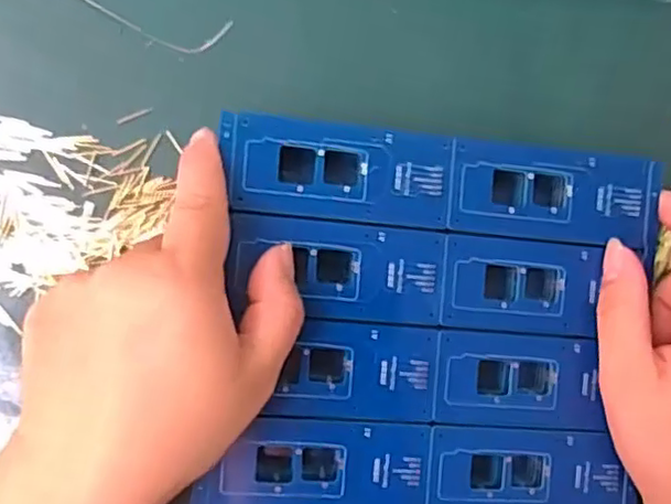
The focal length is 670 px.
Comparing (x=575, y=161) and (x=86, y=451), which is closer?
(x=86, y=451)

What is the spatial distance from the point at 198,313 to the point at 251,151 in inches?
3.04

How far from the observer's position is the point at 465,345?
10.89 inches

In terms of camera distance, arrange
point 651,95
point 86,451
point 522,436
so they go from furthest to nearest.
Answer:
point 651,95 → point 522,436 → point 86,451

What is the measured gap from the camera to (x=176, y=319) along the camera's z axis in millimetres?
230

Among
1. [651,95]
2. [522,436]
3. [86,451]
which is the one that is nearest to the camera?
[86,451]

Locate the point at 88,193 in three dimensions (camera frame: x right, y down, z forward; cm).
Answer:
(-10.0, -2.2, 29.9)

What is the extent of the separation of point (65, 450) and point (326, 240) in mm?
121

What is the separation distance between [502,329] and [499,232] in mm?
41

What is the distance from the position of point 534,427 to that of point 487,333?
46 millimetres

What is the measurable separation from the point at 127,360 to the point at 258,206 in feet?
0.27

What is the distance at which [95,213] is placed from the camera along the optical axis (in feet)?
0.98

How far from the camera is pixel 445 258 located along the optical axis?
0.28 metres

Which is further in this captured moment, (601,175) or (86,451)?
(601,175)

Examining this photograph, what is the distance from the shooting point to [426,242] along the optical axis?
0.28 metres

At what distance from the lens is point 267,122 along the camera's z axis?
0.28 metres

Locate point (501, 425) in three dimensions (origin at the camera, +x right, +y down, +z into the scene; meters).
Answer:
(0.072, 0.075, 0.276)

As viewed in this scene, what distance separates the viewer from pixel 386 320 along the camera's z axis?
27.6 centimetres

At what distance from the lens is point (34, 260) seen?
0.976 ft

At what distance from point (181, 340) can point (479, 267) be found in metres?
0.12

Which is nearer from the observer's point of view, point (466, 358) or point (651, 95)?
point (466, 358)

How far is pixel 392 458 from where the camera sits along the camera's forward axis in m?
0.27

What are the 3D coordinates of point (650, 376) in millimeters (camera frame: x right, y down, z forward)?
(124, 49, 246)
